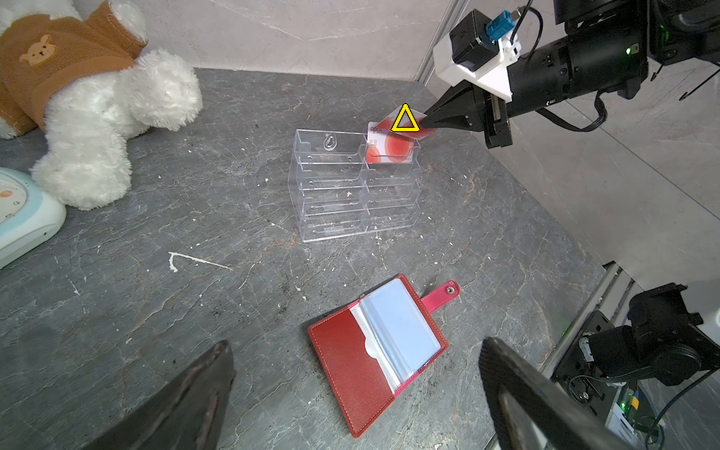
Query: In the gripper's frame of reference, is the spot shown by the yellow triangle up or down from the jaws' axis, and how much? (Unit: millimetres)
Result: up: 45 millimeters
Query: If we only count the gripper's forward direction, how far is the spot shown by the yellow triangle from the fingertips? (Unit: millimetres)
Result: 286 millimeters
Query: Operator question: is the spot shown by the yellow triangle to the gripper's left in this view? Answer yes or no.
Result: no
